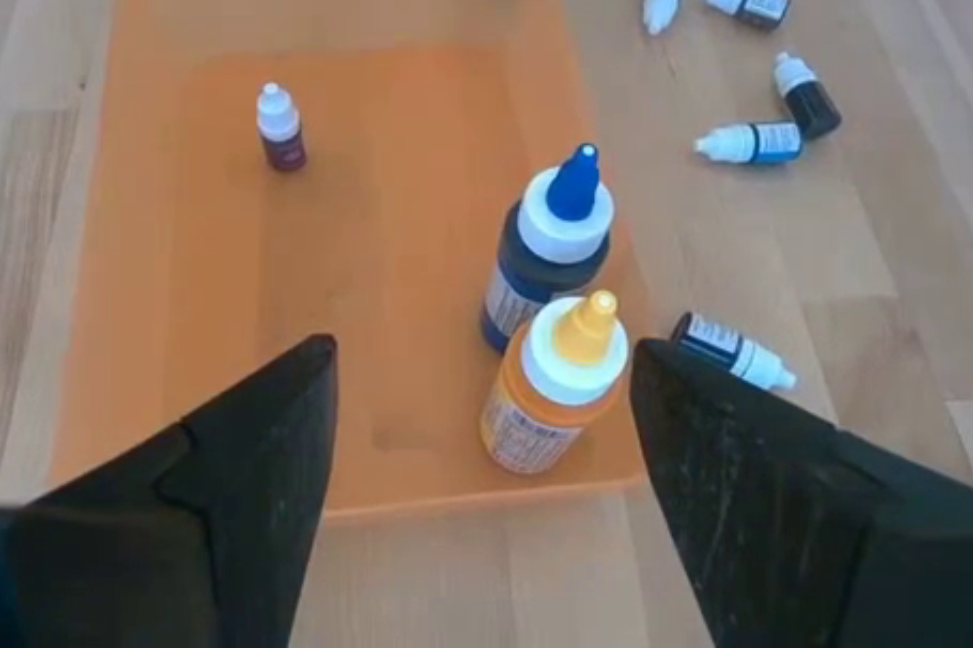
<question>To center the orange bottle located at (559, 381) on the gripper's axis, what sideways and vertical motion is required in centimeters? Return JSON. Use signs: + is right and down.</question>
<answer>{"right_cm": 2.4, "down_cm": 3.9}</answer>
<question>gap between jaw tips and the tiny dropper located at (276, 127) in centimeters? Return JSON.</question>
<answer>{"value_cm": 21.6}</answer>
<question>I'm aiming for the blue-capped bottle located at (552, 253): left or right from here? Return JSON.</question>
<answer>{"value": "right"}</answer>
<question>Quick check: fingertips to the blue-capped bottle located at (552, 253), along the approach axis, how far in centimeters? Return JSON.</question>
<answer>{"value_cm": 10.3}</answer>
